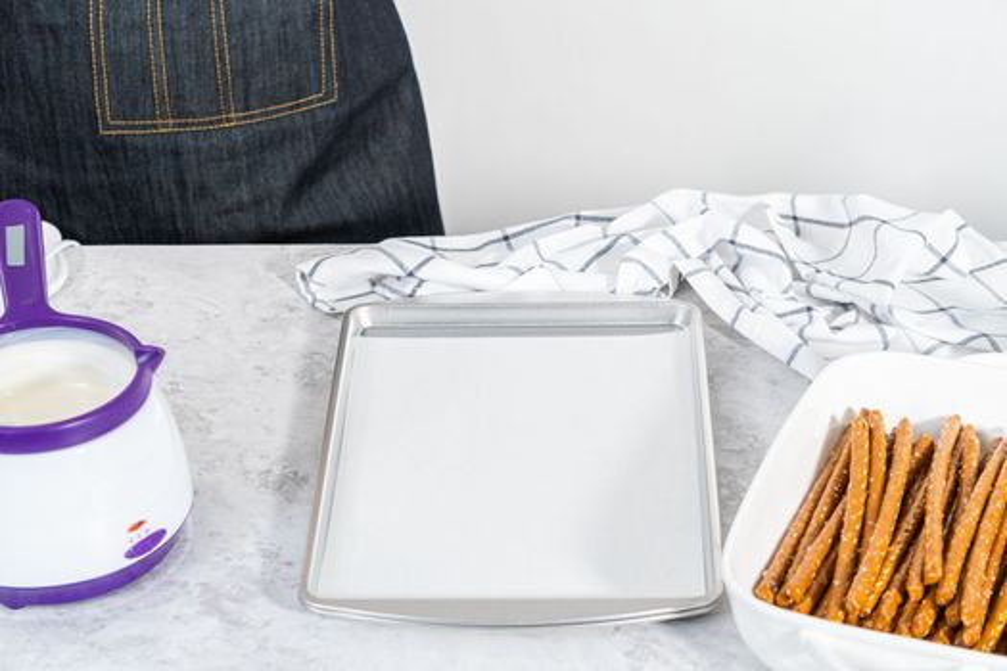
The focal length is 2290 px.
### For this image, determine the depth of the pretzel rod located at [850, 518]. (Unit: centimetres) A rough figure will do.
145

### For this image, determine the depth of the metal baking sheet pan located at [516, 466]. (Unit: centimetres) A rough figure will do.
159

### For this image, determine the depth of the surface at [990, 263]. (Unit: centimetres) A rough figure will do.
176

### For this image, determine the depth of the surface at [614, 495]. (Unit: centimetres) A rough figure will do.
155

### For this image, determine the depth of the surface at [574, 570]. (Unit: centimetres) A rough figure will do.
150

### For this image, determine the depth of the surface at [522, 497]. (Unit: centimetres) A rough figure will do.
156

